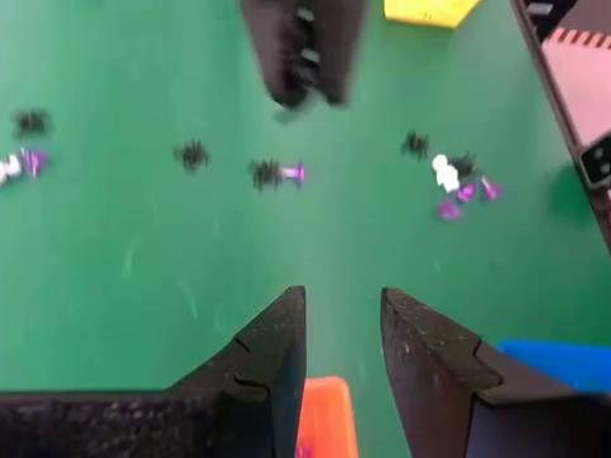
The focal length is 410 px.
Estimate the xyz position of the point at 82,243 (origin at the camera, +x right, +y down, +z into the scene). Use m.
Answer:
(-0.178, 0.012, 0.328)

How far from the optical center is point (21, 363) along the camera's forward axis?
0.942 feet

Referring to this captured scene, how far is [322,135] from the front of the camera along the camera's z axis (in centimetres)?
40.4

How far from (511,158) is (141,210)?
36.6cm

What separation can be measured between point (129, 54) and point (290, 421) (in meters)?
0.433

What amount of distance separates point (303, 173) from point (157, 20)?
9.26 inches

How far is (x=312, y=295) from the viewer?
13.27 inches

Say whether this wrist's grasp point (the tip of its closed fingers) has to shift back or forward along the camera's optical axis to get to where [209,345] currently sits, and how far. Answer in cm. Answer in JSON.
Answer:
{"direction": "forward", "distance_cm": 20.1}

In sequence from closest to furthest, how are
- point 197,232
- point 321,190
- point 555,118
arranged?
point 197,232 < point 321,190 < point 555,118

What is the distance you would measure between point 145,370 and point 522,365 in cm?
28.7

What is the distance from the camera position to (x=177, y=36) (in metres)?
0.430

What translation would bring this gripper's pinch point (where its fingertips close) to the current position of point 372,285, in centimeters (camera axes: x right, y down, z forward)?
(4.6, 2.8, 23.9)

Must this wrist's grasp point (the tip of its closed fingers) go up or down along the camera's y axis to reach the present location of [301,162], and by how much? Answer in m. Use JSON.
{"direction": "up", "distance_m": 0.083}

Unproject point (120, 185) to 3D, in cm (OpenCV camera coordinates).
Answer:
(-15.9, -3.8, 35.3)

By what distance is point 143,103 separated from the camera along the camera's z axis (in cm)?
39.0

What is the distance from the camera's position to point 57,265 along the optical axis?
318 millimetres

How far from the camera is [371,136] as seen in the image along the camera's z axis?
0.412 meters

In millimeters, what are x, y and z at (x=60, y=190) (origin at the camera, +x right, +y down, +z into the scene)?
(-205, -32, 343)

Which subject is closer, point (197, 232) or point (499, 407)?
point (499, 407)

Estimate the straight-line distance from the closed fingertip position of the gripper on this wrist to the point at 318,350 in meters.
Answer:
0.223

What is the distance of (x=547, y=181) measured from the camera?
42.2 cm

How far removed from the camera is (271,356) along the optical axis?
0.068 metres

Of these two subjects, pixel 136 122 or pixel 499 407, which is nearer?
pixel 499 407

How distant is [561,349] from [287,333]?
28.6cm

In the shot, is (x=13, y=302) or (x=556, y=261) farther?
(x=556, y=261)

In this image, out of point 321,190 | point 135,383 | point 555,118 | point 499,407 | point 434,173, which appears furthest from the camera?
point 555,118

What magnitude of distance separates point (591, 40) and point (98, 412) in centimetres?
240.7
